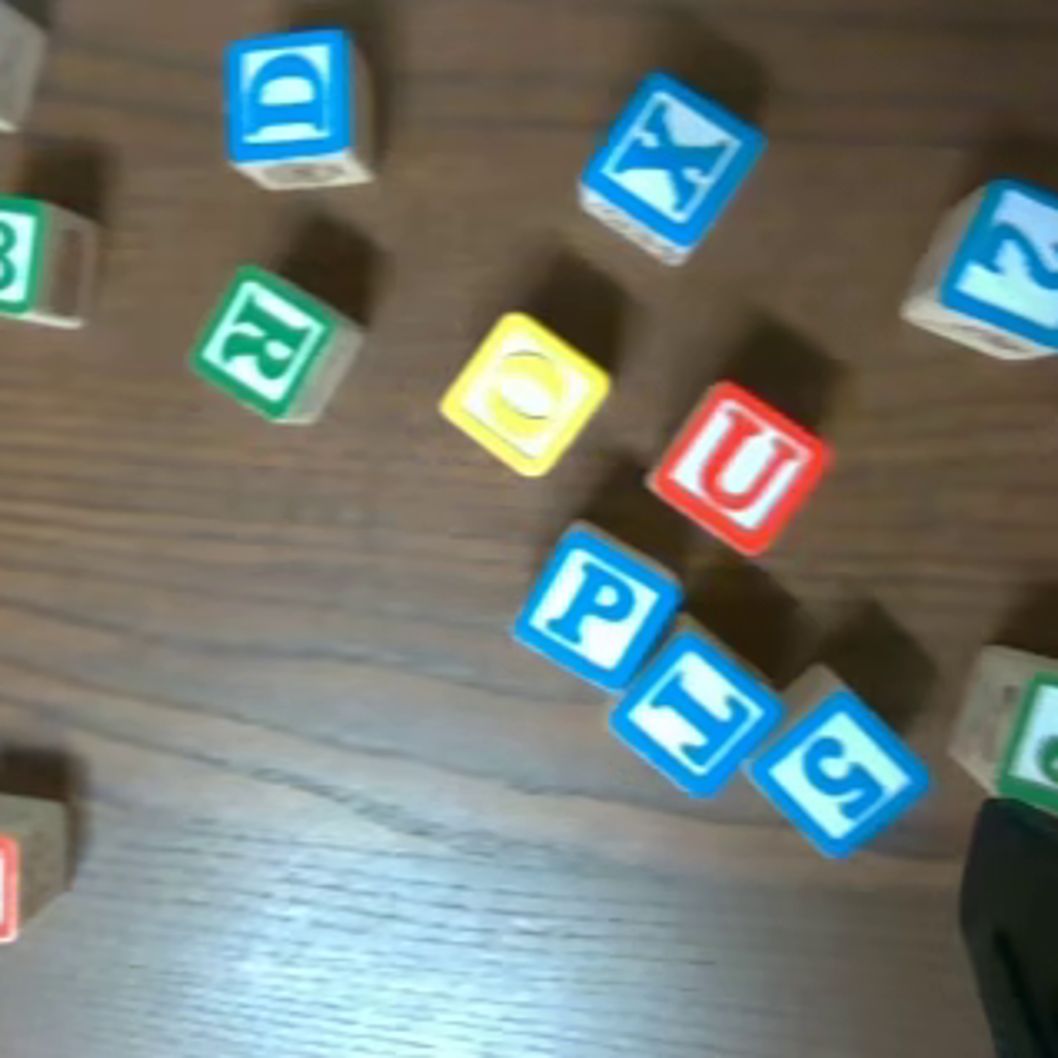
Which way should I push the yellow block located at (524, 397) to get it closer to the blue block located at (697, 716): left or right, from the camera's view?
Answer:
Right
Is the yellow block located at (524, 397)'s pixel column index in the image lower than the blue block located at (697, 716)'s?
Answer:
Yes
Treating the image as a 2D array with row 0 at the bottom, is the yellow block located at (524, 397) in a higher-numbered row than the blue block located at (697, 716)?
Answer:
Yes
